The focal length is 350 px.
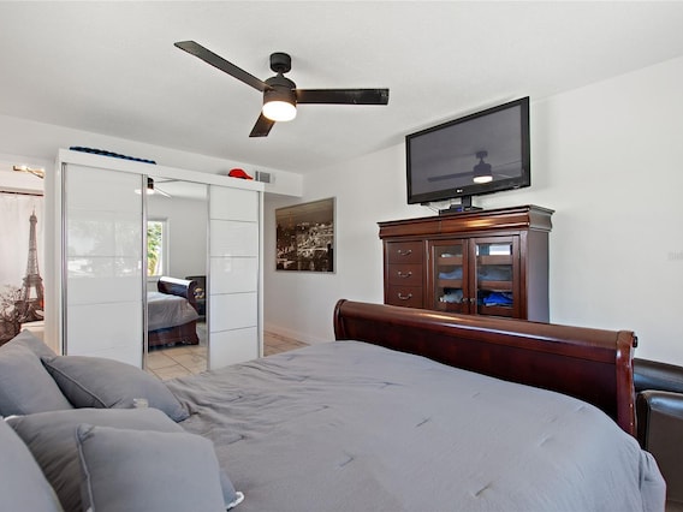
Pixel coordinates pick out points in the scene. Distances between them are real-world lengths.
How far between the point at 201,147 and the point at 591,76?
373 centimetres

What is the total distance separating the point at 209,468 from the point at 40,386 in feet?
2.27

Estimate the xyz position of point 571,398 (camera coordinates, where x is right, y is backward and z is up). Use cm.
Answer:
(93, -146, -58)

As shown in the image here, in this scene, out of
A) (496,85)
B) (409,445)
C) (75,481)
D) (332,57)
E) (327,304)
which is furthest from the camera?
(327,304)

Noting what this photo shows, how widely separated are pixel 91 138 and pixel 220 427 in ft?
12.0

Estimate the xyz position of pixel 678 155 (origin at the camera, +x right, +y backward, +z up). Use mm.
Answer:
(2221, -2412, 664)

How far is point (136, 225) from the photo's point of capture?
339cm

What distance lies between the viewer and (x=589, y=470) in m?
1.09

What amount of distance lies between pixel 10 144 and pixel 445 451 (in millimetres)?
4237

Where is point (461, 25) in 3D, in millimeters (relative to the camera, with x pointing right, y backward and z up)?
(667, -1993, 1293)

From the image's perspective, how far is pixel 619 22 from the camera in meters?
2.02

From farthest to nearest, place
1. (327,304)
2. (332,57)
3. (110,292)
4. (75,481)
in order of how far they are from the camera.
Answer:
(327,304), (110,292), (332,57), (75,481)

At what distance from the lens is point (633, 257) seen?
257 centimetres

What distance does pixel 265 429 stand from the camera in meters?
1.19

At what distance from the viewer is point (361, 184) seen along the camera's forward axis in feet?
14.7

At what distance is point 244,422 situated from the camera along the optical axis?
4.10 ft

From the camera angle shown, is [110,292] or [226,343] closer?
[110,292]

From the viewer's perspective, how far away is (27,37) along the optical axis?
1982 millimetres

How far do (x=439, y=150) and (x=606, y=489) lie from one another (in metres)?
2.76

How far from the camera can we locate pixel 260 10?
1805 millimetres

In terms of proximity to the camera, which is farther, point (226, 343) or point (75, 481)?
point (226, 343)

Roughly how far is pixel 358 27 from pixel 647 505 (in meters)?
2.51
